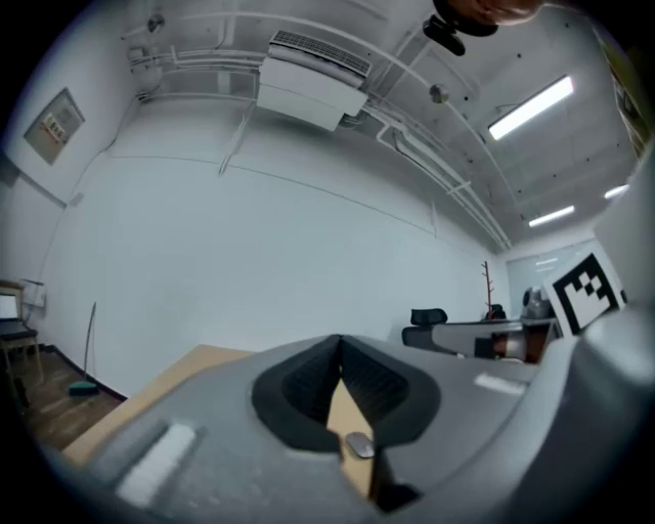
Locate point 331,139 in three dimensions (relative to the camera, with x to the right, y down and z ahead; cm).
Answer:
(-2.0, -139.6, 152.2)

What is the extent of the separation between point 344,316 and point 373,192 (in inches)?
51.35

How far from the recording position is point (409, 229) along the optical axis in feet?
5.64

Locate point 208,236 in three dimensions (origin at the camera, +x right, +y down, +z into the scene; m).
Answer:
(-0.836, -0.158, 0.870)

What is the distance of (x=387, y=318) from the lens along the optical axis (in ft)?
4.36

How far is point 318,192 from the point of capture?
129.6cm

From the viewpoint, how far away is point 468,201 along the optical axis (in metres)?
1.90

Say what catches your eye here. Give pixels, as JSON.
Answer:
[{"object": "mouse", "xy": [358, 445]}]

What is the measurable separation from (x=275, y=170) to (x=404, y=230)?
1.47 meters

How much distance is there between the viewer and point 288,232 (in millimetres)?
1114

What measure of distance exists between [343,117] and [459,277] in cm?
270.4

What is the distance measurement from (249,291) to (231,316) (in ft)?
0.65

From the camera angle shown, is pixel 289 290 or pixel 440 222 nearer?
pixel 289 290

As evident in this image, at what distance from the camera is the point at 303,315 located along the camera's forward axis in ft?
3.40

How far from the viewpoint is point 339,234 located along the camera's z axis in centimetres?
129.3

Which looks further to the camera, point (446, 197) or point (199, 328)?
point (446, 197)

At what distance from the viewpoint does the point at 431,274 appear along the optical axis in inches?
68.45

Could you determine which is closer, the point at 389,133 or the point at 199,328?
the point at 199,328
